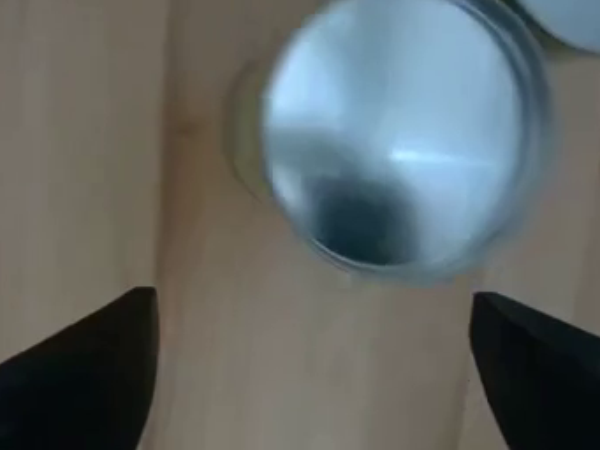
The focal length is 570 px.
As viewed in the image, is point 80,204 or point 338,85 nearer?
point 338,85

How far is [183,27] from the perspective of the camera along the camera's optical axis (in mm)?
204

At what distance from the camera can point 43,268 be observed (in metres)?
0.206

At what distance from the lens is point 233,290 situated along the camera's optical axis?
8.76 inches

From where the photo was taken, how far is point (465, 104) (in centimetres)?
13.2

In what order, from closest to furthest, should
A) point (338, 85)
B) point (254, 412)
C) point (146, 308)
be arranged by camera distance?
1. point (146, 308)
2. point (338, 85)
3. point (254, 412)

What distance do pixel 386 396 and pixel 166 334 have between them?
97mm

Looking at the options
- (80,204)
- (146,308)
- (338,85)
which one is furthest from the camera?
(80,204)

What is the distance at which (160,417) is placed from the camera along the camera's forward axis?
22.4cm

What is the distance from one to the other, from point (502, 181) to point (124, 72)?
0.446 feet

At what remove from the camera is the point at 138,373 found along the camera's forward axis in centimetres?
8.9

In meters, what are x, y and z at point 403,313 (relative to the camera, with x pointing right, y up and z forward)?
(0.043, -0.037, 0.240)

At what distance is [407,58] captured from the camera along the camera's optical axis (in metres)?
0.127

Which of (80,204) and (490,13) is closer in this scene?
(490,13)

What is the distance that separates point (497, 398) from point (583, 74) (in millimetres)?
187

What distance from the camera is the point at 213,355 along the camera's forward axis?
0.225 m

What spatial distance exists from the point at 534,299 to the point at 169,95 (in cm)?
17.6

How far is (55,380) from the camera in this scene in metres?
0.067

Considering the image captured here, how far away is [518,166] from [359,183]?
0.133 ft

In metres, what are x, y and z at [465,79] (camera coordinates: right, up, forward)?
(0.038, 0.033, 0.131)

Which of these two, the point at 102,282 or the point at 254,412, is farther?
the point at 254,412

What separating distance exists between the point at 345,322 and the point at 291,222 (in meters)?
0.117

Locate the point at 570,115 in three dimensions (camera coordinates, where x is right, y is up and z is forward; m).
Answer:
(0.113, 0.046, 0.242)
